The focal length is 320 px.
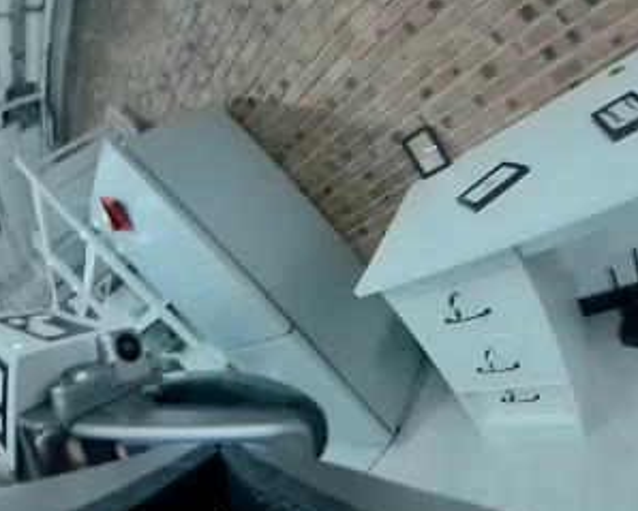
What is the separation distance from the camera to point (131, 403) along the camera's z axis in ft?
0.438

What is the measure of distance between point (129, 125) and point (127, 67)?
11.89 inches

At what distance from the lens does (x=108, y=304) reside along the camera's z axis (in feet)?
5.811

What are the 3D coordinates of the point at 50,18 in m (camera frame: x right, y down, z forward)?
(-1.184, -1.218, 1.043)

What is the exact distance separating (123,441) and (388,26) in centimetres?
117.0

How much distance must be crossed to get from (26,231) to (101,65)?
7.177 ft

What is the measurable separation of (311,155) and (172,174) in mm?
573

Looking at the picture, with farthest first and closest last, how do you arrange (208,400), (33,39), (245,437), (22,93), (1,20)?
(22,93) → (33,39) → (1,20) → (208,400) → (245,437)

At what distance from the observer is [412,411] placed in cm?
131.3

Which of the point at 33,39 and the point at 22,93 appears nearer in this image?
the point at 33,39

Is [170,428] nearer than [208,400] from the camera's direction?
Yes

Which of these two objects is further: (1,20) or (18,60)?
(18,60)

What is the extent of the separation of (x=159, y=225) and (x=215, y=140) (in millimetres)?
400

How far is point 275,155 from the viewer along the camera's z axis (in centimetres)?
137.2

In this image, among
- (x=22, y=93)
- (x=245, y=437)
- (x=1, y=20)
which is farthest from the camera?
(x=22, y=93)

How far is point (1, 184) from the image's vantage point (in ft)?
5.453

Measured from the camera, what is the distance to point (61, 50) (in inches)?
53.39

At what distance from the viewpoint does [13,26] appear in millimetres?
975

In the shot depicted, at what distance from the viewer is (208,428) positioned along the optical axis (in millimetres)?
112

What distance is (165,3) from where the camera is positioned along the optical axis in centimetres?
107.2

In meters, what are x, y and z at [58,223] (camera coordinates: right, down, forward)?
(-1.490, -0.228, 1.505)

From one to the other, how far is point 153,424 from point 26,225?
3.510 metres

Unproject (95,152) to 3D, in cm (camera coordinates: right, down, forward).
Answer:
(-108.9, -55.6, 135.8)
